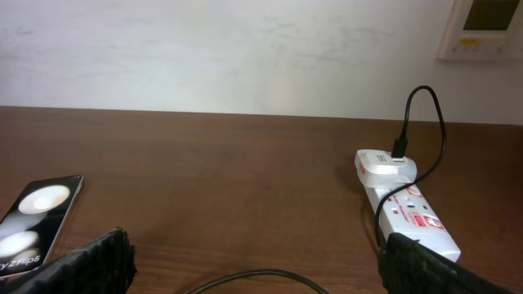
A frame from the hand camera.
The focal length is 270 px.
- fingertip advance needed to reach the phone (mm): 181
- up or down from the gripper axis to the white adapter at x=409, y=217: down
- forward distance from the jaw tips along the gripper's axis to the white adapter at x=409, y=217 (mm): 174
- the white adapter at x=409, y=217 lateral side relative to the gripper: right
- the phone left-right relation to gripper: left
